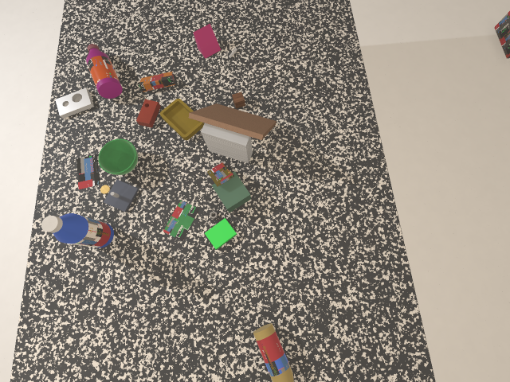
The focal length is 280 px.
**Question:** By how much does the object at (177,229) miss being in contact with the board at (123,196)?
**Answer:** 4.2 inches

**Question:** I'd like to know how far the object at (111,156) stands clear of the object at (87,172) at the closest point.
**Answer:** 1.5 inches

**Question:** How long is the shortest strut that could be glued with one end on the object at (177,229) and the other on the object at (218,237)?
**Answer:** 1.6 inches

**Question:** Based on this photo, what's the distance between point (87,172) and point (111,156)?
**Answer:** 3.1 inches

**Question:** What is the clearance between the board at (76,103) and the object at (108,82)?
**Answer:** 1.3 inches

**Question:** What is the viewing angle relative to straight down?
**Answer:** 16 degrees

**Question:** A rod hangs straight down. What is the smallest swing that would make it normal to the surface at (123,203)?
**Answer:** 1 degree

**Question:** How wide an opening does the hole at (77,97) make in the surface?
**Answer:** 1.1 inches

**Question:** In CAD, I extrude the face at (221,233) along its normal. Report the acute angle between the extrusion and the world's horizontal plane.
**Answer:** 90 degrees

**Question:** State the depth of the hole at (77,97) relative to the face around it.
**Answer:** 0.5 inches

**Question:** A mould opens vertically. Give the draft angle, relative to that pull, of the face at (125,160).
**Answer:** 89 degrees

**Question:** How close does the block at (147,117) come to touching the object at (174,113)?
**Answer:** 0.6 inches

